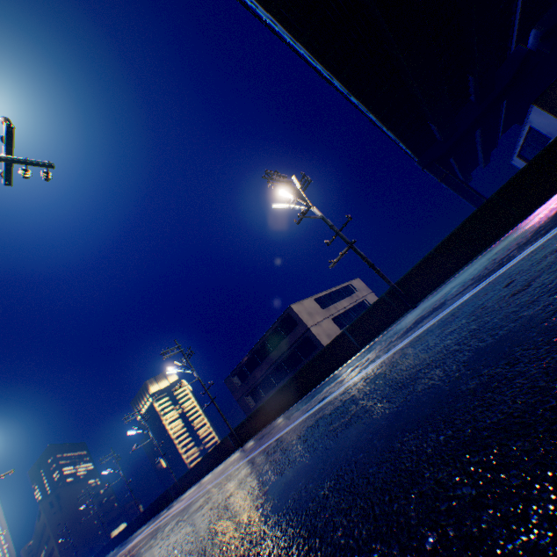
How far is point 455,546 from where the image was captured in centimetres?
87

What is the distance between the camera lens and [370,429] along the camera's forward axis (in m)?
2.45

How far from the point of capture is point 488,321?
2631 mm

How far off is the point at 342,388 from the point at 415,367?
11.8 feet

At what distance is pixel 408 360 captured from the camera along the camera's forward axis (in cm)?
377

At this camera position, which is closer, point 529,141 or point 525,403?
point 525,403

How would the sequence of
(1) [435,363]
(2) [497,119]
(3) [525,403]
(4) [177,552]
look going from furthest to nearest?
1. (2) [497,119]
2. (4) [177,552]
3. (1) [435,363]
4. (3) [525,403]

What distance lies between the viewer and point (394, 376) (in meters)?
3.53

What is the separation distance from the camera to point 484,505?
3.01ft

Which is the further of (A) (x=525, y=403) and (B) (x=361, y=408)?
(B) (x=361, y=408)

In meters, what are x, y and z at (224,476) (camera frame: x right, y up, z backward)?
(-1.79, -6.60, -9.33)

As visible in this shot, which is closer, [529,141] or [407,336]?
[407,336]

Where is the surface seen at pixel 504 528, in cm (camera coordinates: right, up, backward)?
(65, -72, -80)

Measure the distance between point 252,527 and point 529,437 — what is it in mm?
2476

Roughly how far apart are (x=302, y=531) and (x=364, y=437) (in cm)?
92

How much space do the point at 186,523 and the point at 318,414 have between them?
385 centimetres

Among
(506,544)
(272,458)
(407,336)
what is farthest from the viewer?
(407,336)

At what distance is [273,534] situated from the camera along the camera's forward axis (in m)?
2.00

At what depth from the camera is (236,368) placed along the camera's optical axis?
116 feet

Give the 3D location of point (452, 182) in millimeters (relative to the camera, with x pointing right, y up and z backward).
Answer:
(25071, 13770, -40449)

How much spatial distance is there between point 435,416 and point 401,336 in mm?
5412

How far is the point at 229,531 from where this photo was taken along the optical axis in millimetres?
2953

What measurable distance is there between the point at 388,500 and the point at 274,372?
32.8m
